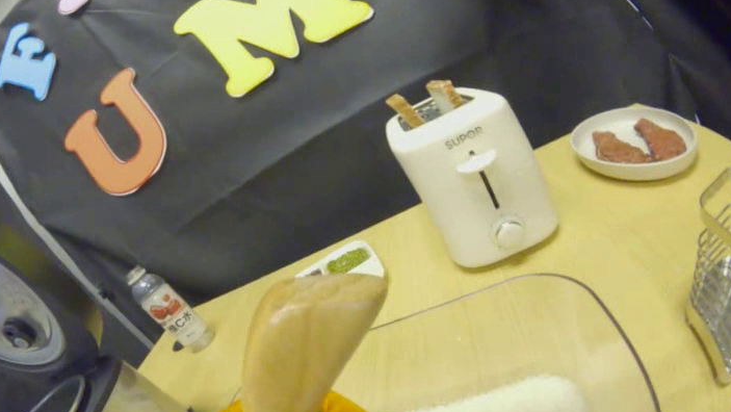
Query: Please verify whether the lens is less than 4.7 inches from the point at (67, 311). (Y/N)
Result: N
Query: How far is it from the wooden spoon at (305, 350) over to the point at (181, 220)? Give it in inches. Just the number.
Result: 27.9
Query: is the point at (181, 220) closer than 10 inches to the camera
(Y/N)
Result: N
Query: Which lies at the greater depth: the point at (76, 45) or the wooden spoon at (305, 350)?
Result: point at (76, 45)
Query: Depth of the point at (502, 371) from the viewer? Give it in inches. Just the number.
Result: 8.3
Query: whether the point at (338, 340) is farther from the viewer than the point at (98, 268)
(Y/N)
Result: N
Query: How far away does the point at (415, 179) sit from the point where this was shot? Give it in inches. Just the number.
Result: 12.4
